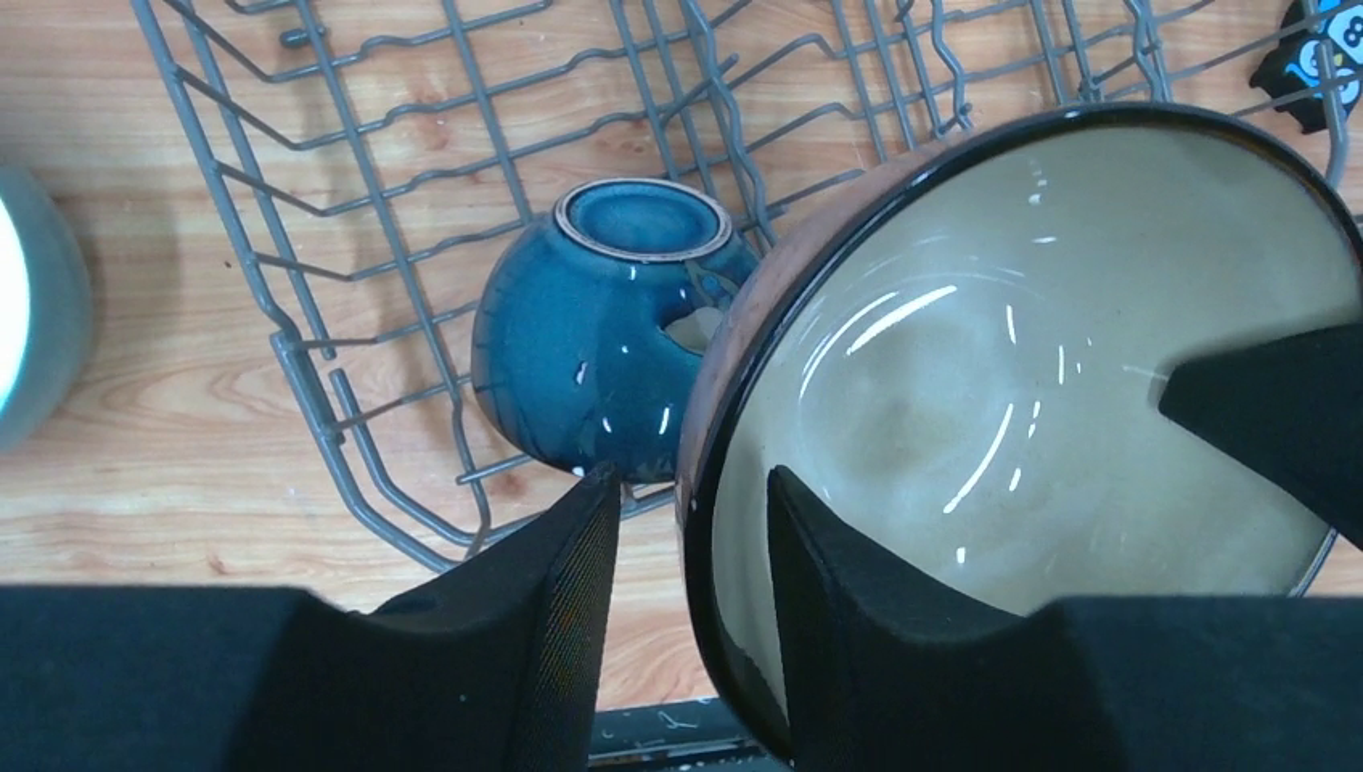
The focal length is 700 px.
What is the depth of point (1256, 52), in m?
0.367
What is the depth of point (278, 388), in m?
0.304
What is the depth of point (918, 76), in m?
0.331
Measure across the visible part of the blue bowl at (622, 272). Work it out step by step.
True size ≈ 10.9 cm
Edges: (547, 462), (658, 180)
Size in pixels = √((658 − 547)² + (462 − 180)²) = 303 px
